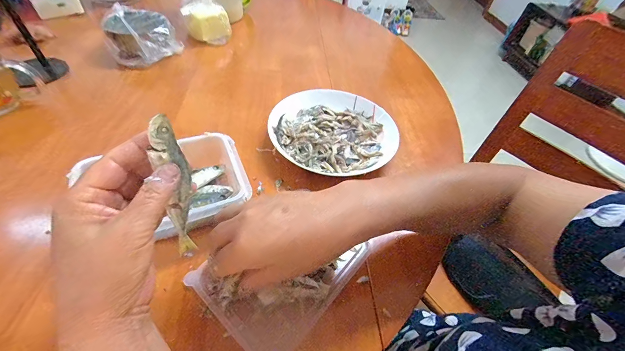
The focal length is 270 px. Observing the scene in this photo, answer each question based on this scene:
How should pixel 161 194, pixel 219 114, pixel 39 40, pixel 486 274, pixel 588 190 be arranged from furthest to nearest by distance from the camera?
pixel 39 40 > pixel 219 114 > pixel 486 274 > pixel 588 190 > pixel 161 194

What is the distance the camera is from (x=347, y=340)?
277 mm

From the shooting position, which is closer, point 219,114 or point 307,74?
point 219,114

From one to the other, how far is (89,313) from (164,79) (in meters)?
0.51

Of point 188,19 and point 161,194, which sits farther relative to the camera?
point 188,19

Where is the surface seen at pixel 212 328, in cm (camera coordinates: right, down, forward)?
(-9.9, 15.1, 26.9)

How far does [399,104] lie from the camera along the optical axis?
555 mm

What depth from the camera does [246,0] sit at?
760 mm

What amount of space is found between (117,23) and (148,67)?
0.324 ft

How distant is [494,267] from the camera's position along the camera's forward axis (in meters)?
0.30

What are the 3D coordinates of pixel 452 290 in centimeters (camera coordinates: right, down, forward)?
(31.5, 25.8, 61.1)

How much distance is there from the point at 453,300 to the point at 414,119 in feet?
1.36

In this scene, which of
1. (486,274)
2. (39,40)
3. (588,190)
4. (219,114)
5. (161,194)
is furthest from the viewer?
(39,40)

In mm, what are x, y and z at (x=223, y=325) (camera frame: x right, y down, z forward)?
(-89, 149, 270)

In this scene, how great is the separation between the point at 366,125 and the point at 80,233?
39.4 cm

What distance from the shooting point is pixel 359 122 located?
466mm

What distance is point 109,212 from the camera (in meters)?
0.19

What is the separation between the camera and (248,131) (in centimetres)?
47.1

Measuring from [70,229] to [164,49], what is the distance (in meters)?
0.51

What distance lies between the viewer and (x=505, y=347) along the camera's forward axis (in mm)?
237

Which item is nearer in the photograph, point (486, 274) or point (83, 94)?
point (486, 274)

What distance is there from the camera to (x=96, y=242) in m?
0.17

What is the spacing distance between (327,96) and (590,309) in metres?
0.42
